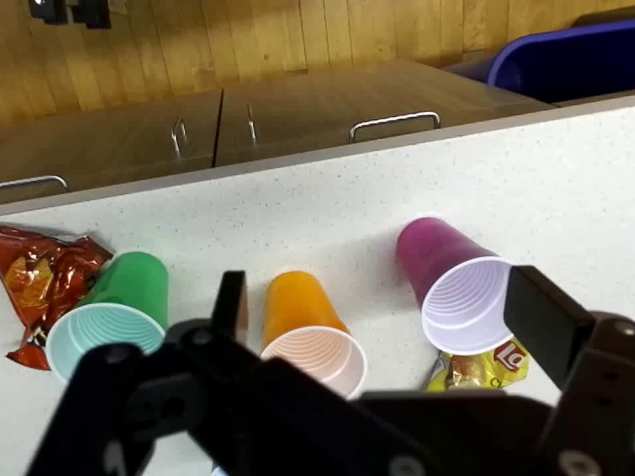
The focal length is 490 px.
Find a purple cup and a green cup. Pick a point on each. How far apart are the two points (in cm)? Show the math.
Purple cup: at (442, 268), depth: about 37.2 cm
Green cup: at (118, 324), depth: about 40.5 cm
Offset across the image: about 26.4 cm
Depth offset = 40.5 - 37.2 = 3.3 cm
Straight-line distance = sqrt(offset across the image^2 + depth offset^2) = sqrt(26.4^2 + 3.3^2) = 26.6 cm
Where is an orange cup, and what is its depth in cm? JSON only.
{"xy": [315, 324], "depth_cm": 36.7}
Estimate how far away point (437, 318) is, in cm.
43.2
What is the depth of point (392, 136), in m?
0.474
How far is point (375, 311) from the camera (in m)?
0.510
